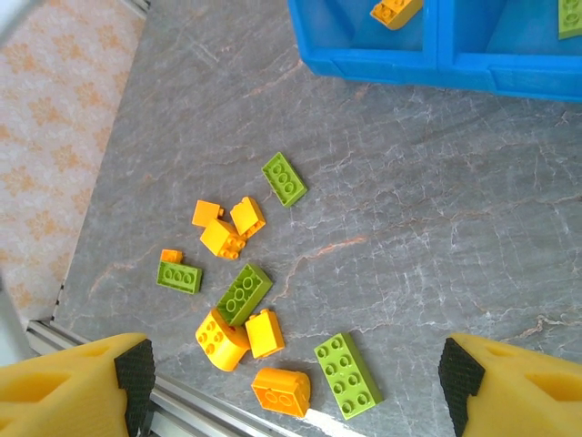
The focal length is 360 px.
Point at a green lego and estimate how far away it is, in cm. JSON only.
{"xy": [251, 284], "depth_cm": 38.2}
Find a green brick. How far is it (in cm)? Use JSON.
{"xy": [355, 389], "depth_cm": 29.6}
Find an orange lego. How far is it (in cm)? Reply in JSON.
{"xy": [282, 391], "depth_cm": 31.1}
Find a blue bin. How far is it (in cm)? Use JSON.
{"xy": [492, 45], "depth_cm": 32.4}
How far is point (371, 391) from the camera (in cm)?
29.0
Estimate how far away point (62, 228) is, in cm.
71.7
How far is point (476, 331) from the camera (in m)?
0.28
